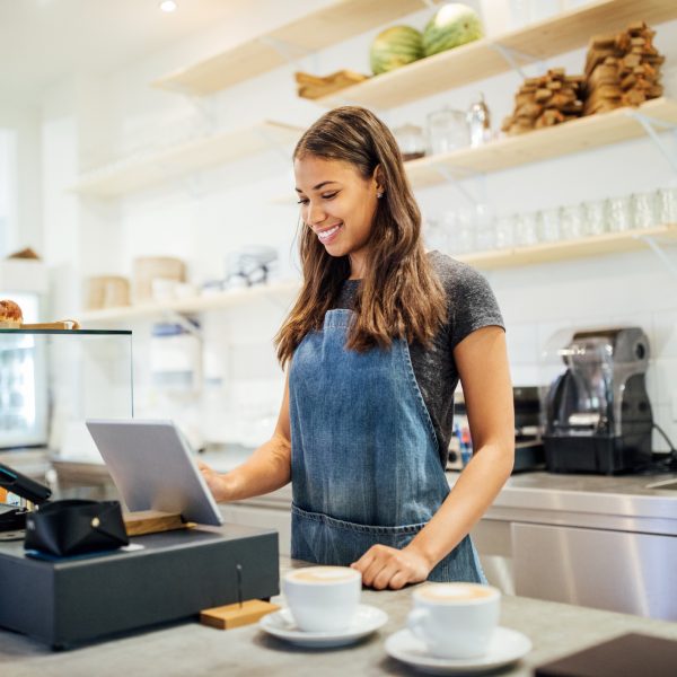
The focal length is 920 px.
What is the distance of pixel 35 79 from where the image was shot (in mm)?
5230

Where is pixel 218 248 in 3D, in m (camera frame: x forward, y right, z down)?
(4.55, -0.59, -0.44)

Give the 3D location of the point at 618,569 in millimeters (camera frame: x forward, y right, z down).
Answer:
(2275, 691, 569)

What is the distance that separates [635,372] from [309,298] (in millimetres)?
1423

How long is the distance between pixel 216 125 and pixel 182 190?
41 centimetres

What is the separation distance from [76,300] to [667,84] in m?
3.42

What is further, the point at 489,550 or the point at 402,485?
the point at 489,550

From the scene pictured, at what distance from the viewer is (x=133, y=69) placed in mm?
5086

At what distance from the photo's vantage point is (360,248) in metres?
1.71

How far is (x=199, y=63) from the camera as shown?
4133 millimetres

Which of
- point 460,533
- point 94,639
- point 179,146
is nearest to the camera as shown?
point 94,639

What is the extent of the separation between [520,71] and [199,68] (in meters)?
1.64

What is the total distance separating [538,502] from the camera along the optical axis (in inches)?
95.6

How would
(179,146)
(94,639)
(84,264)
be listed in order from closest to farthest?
(94,639) → (179,146) → (84,264)

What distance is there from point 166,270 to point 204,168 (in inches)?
21.6

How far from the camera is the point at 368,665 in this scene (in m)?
0.96

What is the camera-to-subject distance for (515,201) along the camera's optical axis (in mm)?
3295

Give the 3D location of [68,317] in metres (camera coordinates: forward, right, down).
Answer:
(5.07, -1.48, -0.11)

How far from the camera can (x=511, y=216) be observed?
306cm

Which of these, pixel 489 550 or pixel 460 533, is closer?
pixel 460 533

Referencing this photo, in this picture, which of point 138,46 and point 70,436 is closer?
point 70,436

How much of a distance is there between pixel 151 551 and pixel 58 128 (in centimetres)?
466

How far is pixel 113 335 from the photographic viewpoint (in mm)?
1574
